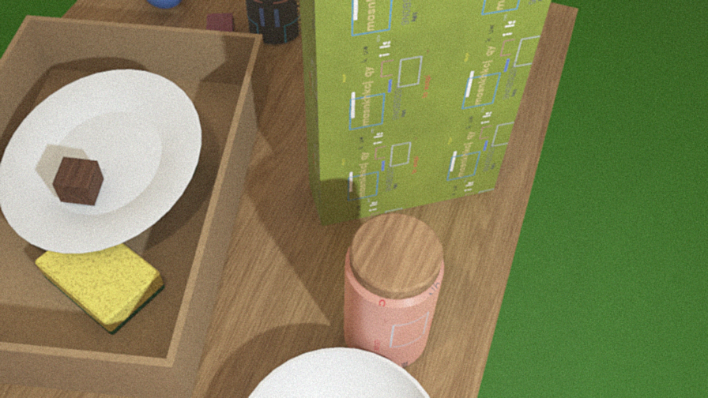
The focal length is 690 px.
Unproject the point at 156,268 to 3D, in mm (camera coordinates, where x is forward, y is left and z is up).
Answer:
(648, 186, -66)

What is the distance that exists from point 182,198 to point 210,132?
0.303ft

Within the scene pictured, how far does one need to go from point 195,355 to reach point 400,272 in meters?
0.205

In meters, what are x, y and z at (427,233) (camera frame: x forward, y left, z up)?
(0.513, -0.054, -0.026)

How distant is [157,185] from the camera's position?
25.27 inches

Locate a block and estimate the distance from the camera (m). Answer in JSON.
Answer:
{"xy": [78, 181], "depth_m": 0.619}

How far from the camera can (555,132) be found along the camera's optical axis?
1.963 metres

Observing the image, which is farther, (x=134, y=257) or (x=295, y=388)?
(x=134, y=257)

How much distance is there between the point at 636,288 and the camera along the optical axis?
65.50 inches

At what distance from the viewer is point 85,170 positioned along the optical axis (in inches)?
24.67

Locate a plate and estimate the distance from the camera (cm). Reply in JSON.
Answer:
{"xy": [128, 150], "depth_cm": 67.1}

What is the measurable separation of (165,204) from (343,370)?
0.220 metres

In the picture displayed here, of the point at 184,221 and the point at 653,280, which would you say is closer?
the point at 184,221

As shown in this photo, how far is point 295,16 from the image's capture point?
32.32 inches

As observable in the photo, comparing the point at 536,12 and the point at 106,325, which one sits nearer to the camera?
the point at 536,12

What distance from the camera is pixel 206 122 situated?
29.92 inches

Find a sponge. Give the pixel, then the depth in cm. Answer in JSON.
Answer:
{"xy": [103, 283], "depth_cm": 60.7}

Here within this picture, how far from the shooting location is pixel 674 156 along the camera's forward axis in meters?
1.917

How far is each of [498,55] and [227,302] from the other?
0.323 m

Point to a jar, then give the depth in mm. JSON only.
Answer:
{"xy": [392, 287], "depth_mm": 485}

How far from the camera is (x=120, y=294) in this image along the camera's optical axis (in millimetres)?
600
